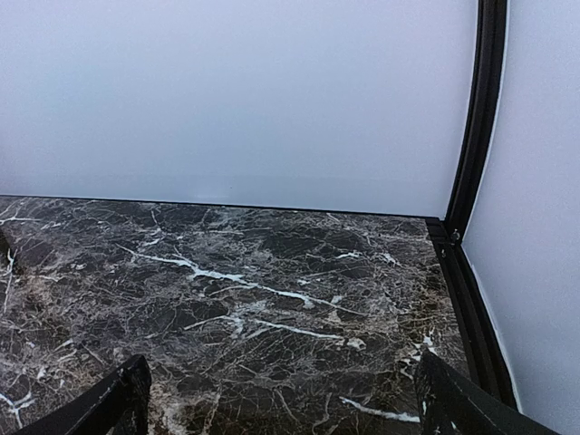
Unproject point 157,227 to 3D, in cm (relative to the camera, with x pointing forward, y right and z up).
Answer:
(42.2, -17.8, -1.3)

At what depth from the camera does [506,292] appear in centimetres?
28.8

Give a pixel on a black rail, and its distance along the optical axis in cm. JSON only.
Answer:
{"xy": [467, 299], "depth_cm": 30.0}

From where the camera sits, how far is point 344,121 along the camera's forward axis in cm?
40.5

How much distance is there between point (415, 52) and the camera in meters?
0.337

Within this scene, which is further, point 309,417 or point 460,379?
point 309,417

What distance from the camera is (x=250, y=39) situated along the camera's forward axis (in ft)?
1.197

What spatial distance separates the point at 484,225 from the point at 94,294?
507 mm

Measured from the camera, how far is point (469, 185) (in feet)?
1.304

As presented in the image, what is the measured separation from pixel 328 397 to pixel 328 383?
0.013 meters

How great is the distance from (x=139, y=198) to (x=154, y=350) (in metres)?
0.354

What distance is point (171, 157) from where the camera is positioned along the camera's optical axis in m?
0.476

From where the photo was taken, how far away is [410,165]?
42.1 centimetres

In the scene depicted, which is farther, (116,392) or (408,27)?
(408,27)

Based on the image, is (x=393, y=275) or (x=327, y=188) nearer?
(x=393, y=275)

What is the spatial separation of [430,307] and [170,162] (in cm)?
42.7

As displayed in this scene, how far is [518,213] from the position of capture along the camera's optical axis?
284 mm

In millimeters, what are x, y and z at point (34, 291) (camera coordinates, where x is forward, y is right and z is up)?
(304, -317, -94)
